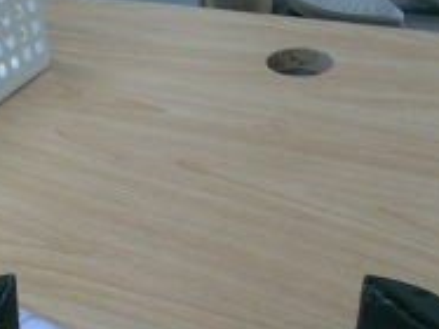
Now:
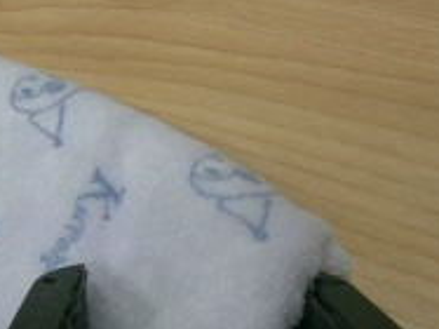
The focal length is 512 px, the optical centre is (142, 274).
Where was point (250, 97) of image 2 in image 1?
[138, 321]
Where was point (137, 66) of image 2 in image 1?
[66, 293]
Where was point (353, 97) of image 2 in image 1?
[200, 327]
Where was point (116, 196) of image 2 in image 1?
out of view
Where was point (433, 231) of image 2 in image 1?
out of view
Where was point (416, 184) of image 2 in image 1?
out of view
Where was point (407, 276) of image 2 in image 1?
out of view
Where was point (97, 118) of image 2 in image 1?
out of view
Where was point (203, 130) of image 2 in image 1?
out of view
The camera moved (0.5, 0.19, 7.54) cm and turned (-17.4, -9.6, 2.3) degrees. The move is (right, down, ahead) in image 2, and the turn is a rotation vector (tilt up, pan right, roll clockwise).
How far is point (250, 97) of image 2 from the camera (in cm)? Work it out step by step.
Same point in image 1: (138, 321)
Lens distortion: small
Without the rotation = (138, 321) rotated by (17.4, 9.6, -2.3) degrees = (225, 161)
Disparity in y = 161 - 97 = 64 px
Pixels from centre = 161 - 274 = -113 px
Depth = (focal length * move down - pixels from centre * move ahead) / disparity = (512 * 0.19 - (-113) * 7.54) / 64 = (97.28 - (-852.02)) / 64 = 949.3 / 64 = 14.8 cm
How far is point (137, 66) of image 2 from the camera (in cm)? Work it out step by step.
Same point in image 1: (66, 293)
Lens distortion: small
Without the rotation = (66, 293) rotated by (17.4, 9.6, -2.3) degrees = (149, 136)
Disparity in y = 136 - 66 = 70 px
Pixels from centre = 136 - 274 = -138 px
Depth = (focal length * move down - pixels from centre * move ahead) / disparity = (512 * 0.19 - (-138) * 7.54) / 70 = (97.28 - (-1040.52)) / 70 = 1137.8 / 70 = 16.3 cm
